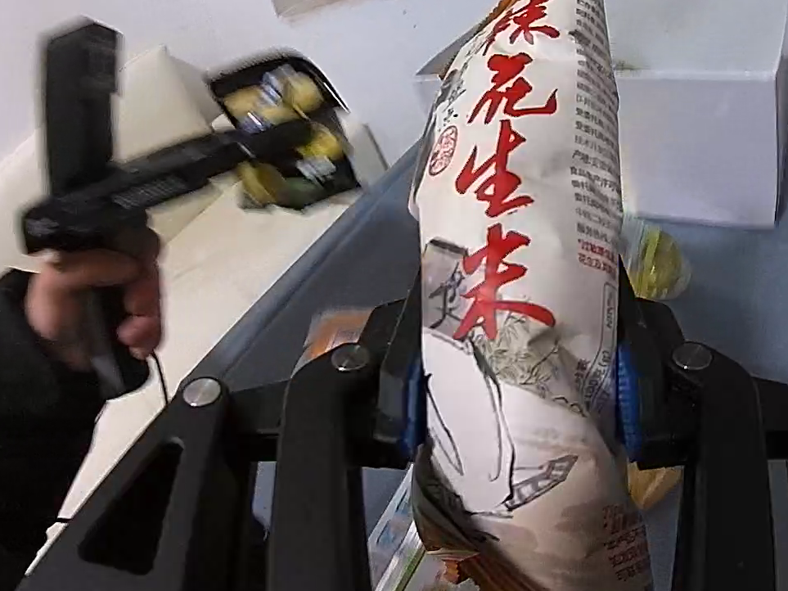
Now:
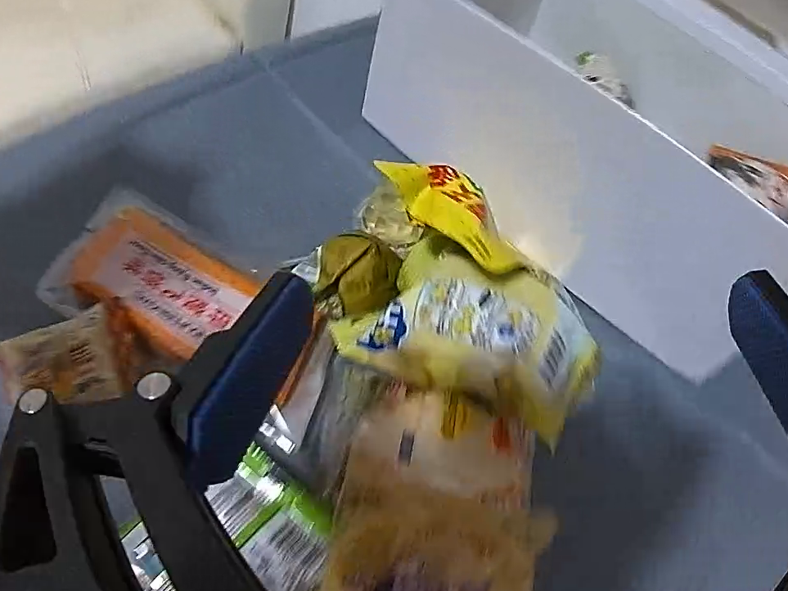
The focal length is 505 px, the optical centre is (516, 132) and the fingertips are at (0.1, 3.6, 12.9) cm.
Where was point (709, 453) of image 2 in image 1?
out of view
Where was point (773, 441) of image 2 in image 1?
out of view
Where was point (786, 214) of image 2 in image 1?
[778, 69]
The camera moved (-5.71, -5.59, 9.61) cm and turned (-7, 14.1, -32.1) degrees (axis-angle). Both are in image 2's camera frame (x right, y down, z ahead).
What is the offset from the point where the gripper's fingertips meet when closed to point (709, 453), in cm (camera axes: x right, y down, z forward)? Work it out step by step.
Match in image 1: out of view, so can't triangulate
Estimated depth: about 22.0 cm
Right of the camera: about 10.6 cm
Down from the camera: about 17.6 cm
Offset = (right, down, depth) - fingertips = (10.6, 17.6, 22.0) - (0.1, 3.6, 12.9) = (10.5, 14.0, 9.1) cm
Would closing now pinch that exact spot? no
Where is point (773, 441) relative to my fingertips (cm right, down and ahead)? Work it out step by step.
Match in image 1: out of view, so can't triangulate
Estimated depth: about 23.3 cm
Right of the camera: about 15.6 cm
Down from the camera: about 18.7 cm
Offset = (right, down, depth) - fingertips = (15.6, 18.7, 23.3) - (0.1, 3.6, 12.9) = (15.5, 15.1, 10.4) cm
Would closing now pinch that exact spot? no
